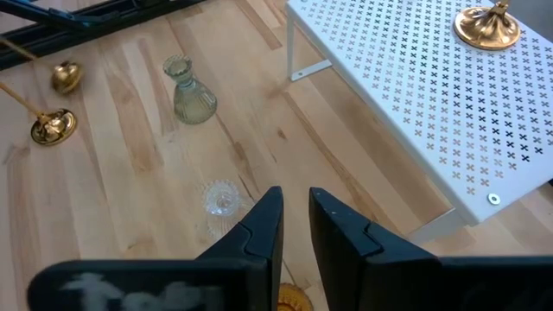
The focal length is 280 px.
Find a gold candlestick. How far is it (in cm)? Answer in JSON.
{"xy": [486, 27], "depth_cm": 29.9}
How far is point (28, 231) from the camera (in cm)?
36.5
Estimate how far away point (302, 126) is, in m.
0.428
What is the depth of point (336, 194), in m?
0.375
